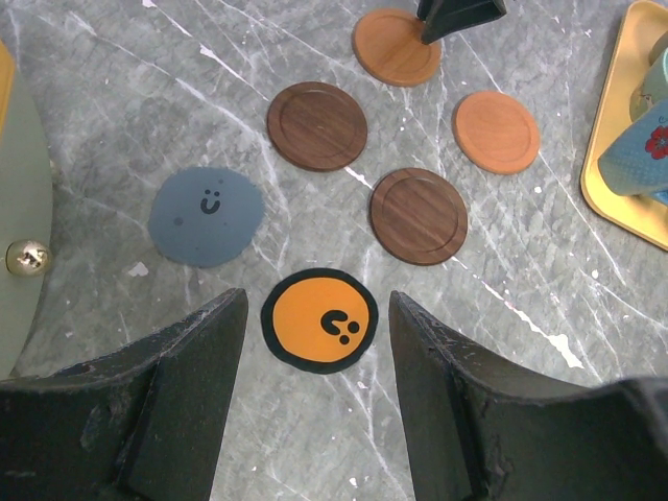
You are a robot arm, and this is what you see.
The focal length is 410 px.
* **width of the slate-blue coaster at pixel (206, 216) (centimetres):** 8.3
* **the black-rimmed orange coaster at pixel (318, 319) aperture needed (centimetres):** 8.7
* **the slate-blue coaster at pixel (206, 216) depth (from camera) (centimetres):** 32.7
